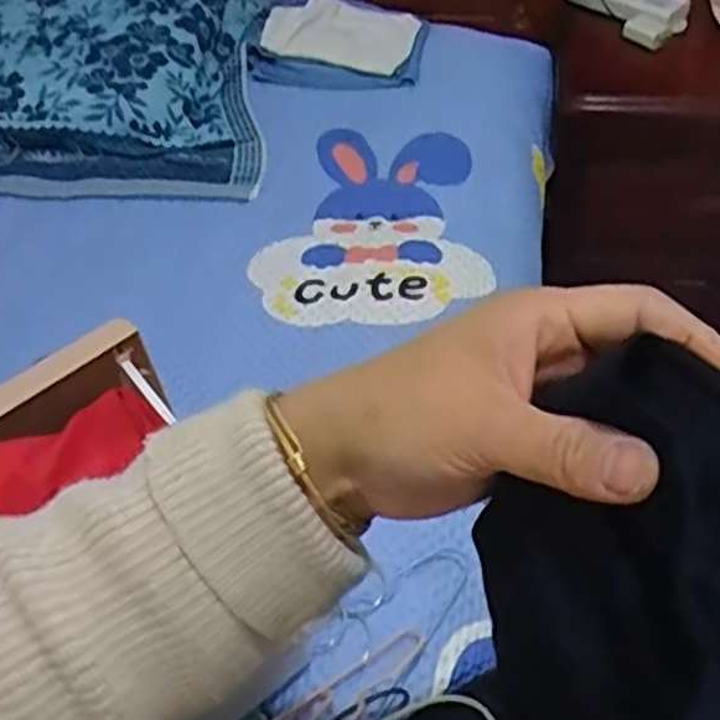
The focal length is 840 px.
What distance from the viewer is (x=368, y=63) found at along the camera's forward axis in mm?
1053

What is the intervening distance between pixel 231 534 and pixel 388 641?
0.37 m

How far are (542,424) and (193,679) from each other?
15.1 centimetres

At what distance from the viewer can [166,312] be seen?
1.08 metres

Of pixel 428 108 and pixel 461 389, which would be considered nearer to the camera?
pixel 461 389

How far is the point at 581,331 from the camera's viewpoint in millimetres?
261

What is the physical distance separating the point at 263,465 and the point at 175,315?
0.83m

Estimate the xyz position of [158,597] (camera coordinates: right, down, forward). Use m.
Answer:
(-0.068, 0.080, 0.284)

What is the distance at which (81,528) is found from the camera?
0.971ft

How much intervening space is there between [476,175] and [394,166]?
0.312ft

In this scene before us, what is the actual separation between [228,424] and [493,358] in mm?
93

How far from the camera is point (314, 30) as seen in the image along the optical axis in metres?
1.08

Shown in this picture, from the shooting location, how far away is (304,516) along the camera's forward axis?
0.28m

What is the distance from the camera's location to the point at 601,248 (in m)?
1.19

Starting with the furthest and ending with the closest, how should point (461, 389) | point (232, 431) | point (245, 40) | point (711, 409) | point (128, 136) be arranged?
point (245, 40), point (128, 136), point (232, 431), point (461, 389), point (711, 409)

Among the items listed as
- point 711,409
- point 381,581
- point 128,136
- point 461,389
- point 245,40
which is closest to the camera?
point 711,409

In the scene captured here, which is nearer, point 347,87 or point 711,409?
point 711,409

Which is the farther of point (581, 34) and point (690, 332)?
point (581, 34)

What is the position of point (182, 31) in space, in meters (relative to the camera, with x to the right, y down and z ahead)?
(-0.218, -0.404, 1.032)

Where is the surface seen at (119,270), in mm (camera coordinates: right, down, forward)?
(-296, -110, 1033)

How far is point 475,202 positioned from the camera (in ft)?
3.03

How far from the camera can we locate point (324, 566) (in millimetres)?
290

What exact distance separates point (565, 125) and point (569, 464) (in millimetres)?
999
